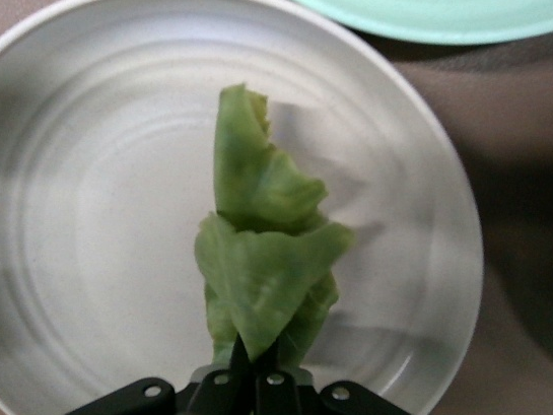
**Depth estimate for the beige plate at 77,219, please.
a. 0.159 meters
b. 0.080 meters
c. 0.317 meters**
a. 0.159 meters

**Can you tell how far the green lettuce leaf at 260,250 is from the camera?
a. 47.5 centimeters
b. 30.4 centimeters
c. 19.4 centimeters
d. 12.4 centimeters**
d. 12.4 centimeters

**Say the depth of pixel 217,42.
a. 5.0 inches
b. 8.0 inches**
a. 5.0 inches

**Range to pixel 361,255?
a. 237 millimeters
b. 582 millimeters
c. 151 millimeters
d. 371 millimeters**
c. 151 millimeters

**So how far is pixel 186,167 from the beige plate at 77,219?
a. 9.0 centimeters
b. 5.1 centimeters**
b. 5.1 centimeters

